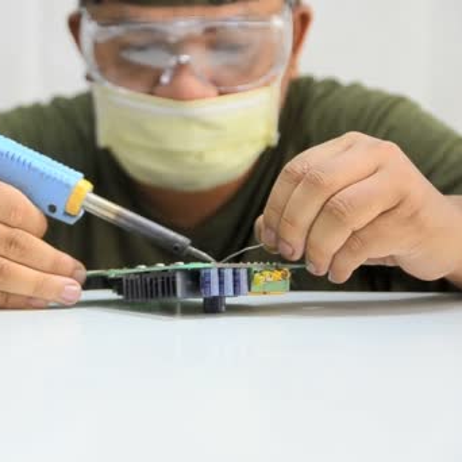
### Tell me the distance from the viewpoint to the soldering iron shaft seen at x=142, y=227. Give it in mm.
739 mm.

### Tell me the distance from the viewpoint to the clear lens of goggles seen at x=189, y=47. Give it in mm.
888 mm.

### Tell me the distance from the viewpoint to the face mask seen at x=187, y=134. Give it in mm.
887 mm.

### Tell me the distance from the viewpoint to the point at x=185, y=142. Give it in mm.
891 mm.

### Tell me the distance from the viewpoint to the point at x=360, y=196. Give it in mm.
662 mm.

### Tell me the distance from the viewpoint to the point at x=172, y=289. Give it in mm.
643 mm.

